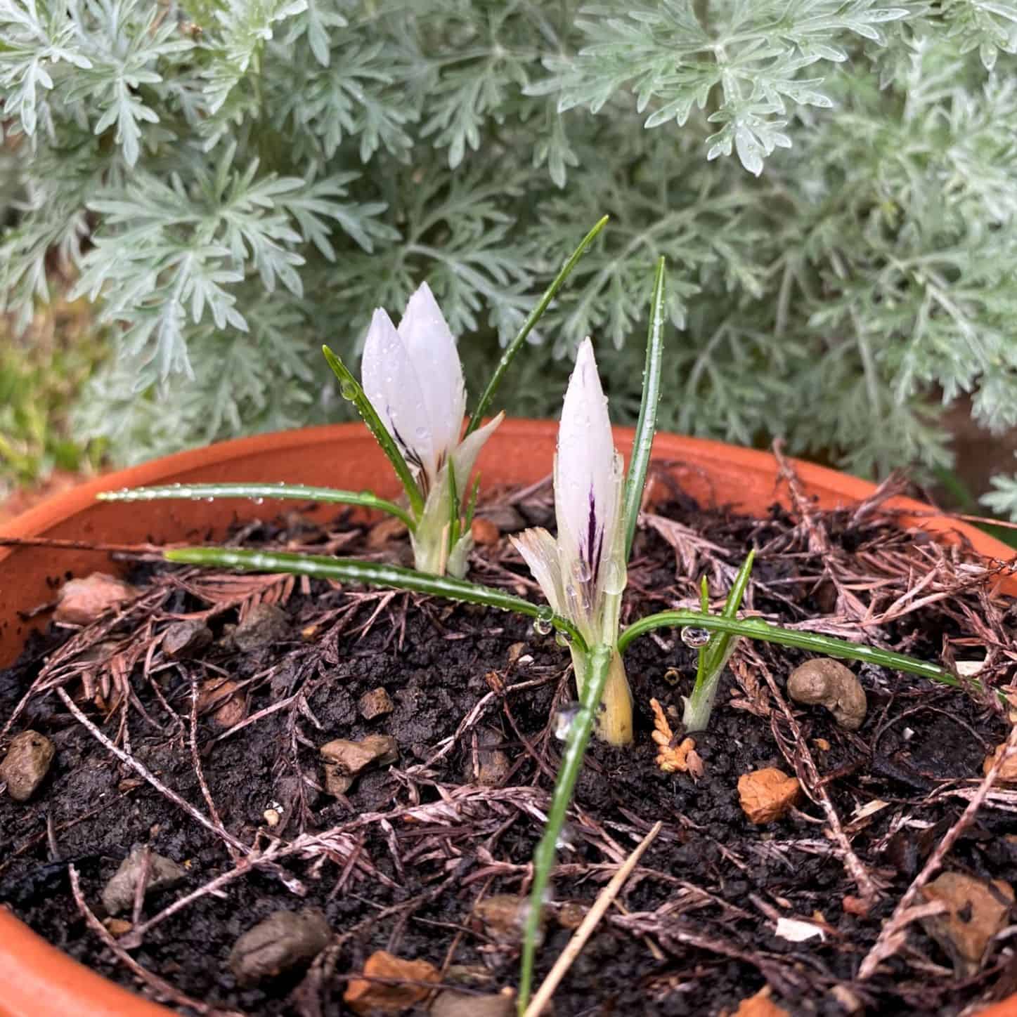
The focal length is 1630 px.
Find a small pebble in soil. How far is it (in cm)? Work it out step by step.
Position in the image: (279, 945)
Opposite edges: (230, 969), (327, 921)
Apparent size = sqrt((327 - 230)^2 + (969 - 921)^2) = 108 px
Actual size ≈ 1.4 cm
Distance from the camera = focal length * actual size / apparent size = 1630 * 1.4 / 108 = 21.1 cm
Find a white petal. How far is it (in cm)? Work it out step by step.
Position in the image: (585, 471)
Opposite edges: (585, 338), (585, 579)
Apparent size = 579 - 338 = 241 px
Actual size ≈ 3.5 cm
Distance from the camera = focal length * actual size / apparent size = 1630 * 3.5 / 241 = 23.7 cm
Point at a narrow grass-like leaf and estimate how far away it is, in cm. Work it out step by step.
Position in the image: (370, 578)
Opposite edges: (166, 550), (581, 635)
Apparent size = sqrt((581 - 166)^2 + (635 - 550)^2) = 424 px
Actual size ≈ 5.7 cm
Distance from the camera = focal length * actual size / apparent size = 1630 * 5.7 / 424 = 21.9 cm
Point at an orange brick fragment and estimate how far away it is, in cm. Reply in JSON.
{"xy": [767, 794], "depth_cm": 24.2}
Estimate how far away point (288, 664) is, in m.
0.274
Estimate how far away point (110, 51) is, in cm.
32.0
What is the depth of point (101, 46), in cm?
31.9
